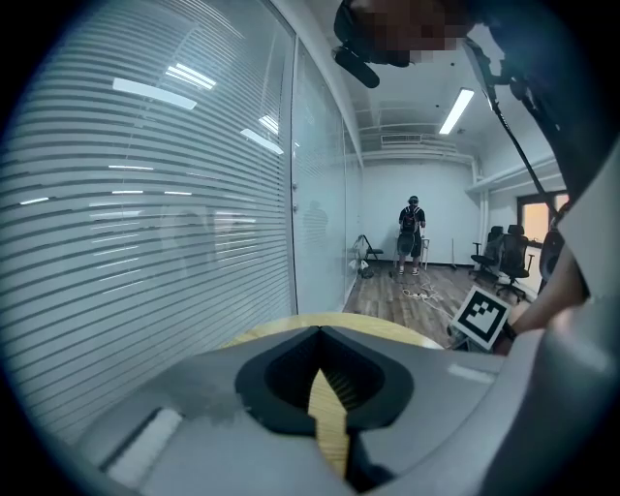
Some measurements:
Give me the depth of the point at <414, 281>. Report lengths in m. 2.08
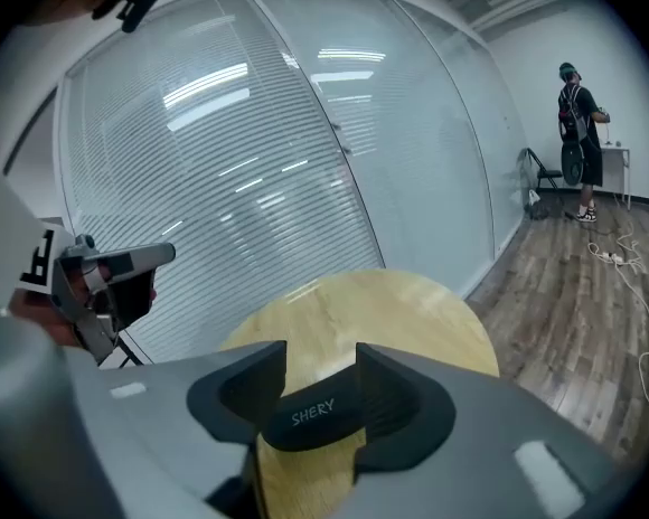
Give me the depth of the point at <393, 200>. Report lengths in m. 0.63
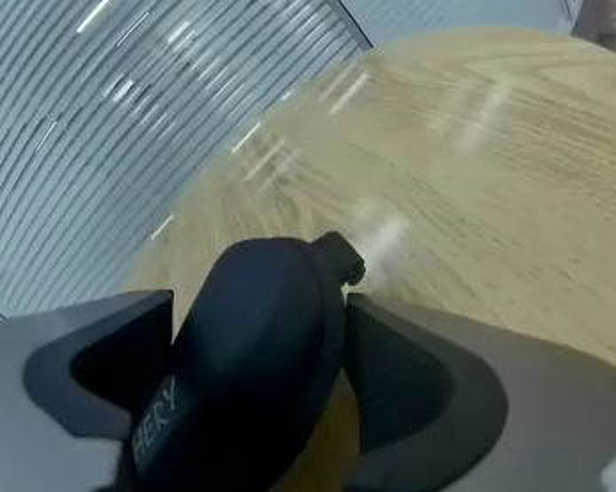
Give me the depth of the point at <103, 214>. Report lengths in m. 0.42
